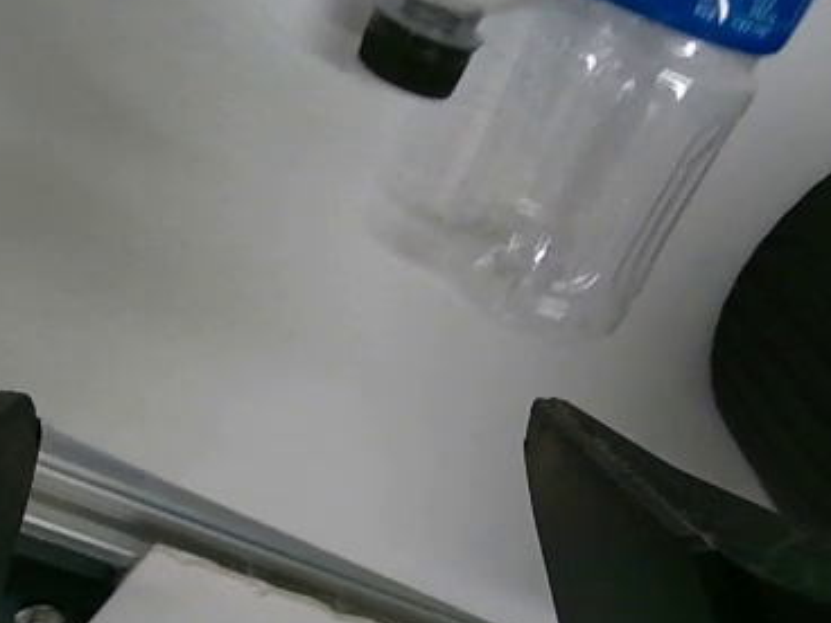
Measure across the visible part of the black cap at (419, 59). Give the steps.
Actual size: about 2.9 cm
Endpoints: (364, 38), (461, 76)
Apparent size = sqrt((461 - 364)^2 + (76 - 38)^2) = 104 px
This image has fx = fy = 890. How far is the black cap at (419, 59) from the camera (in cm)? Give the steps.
Depth = focal length * actual size / apparent size = 890 * 2.9 / 104 = 24.8 cm
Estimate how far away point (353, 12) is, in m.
0.264
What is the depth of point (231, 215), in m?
0.299
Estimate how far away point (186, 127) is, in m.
0.279
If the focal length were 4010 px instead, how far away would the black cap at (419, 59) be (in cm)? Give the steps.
Depth = focal length * actual size / apparent size = 4010 * 2.9 / 104 = 111.8 cm
